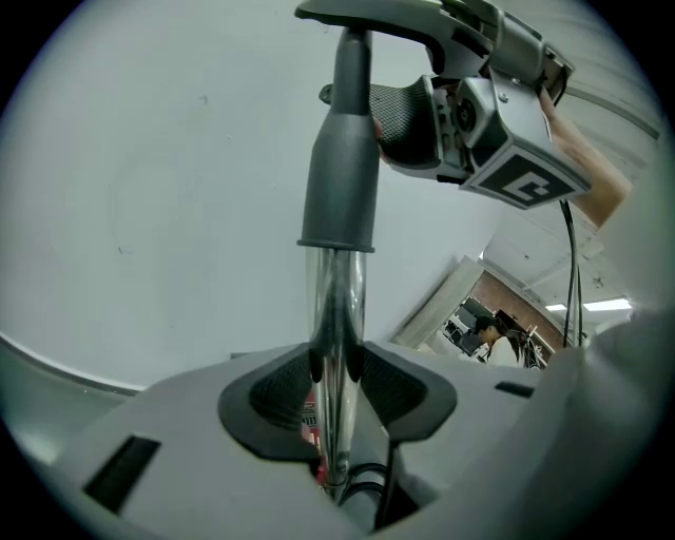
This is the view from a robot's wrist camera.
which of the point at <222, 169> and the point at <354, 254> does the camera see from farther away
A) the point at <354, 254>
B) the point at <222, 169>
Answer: B) the point at <222, 169>
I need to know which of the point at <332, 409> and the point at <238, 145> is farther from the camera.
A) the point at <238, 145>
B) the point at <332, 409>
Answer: A) the point at <238, 145>
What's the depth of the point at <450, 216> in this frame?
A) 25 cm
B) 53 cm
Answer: B) 53 cm
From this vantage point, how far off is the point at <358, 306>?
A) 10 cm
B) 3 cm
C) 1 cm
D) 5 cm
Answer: A) 10 cm
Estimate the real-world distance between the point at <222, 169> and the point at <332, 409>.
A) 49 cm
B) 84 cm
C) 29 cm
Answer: C) 29 cm
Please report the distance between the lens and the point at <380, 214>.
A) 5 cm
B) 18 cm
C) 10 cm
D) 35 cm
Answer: D) 35 cm
